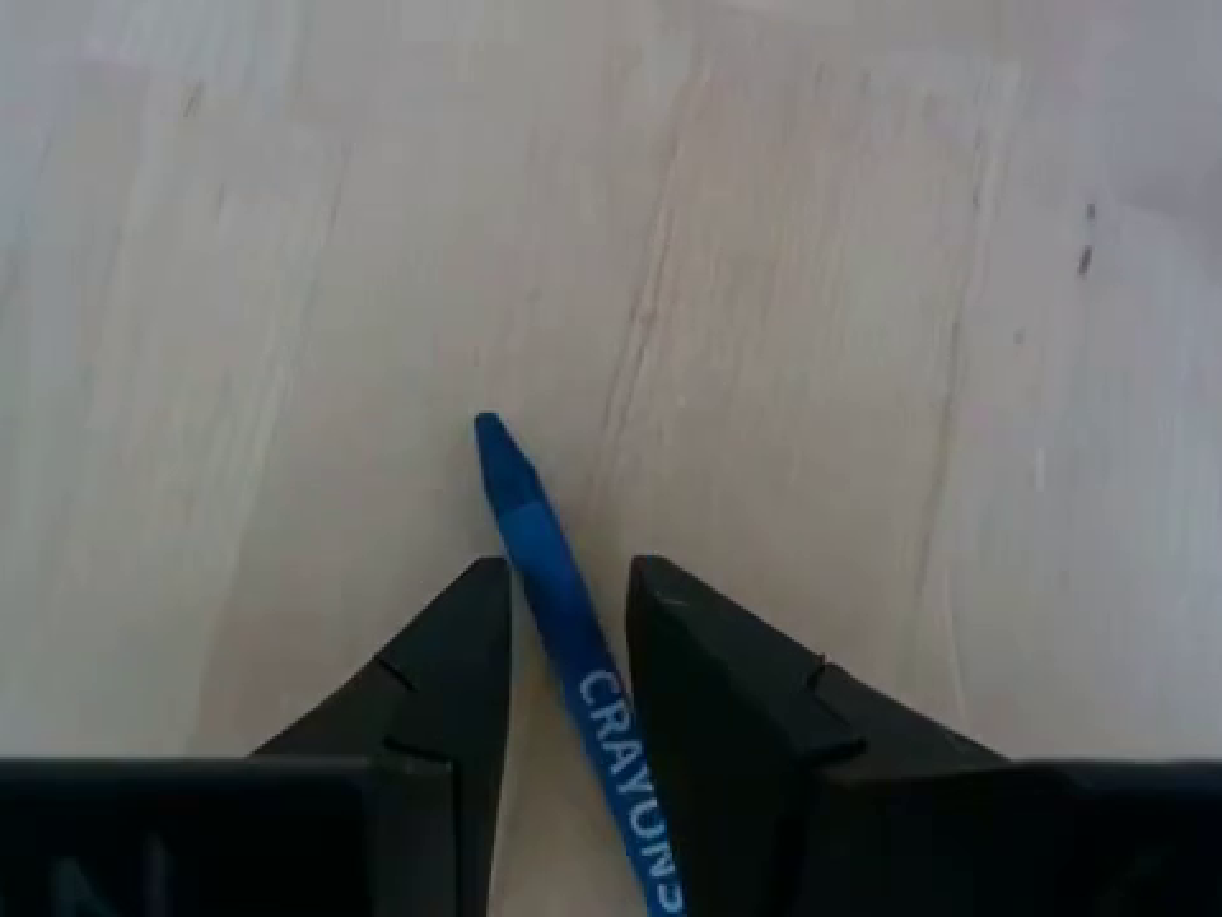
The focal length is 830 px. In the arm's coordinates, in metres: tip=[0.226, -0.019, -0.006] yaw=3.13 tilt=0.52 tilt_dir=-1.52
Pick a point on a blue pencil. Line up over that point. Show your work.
Blue pencil: pixel (525, 520)
Spot straight below the gripper: (567, 611)
Gap right in the picture ≈ -0.006 m
Gap up in the picture ≈ 0.012 m
Picture right, in the arm's axes = (cos(yaw), sin(yaw)) = (cos(3.13), sin(3.13)) = (-1.000, 0.012)
Picture up, in the arm's axes = (-sin(yaw), cos(yaw)) = (-0.012, -1.000)
Move = gap right * picture right + gap up * picture up = -0.006 * (-1.000, 0.012) + 0.012 * (-0.012, -1.000) = (0.006, -0.012) m
Goal = tip + move = (0.226, -0.019) + (0.006, -0.012) = (0.232, -0.031) m
Length of the move = sqrt(0.006^2 + (-0.012)^2) = 0.013 m
Lined up before moving (within 0.02 m)? 0.013 < 0.02, so yes
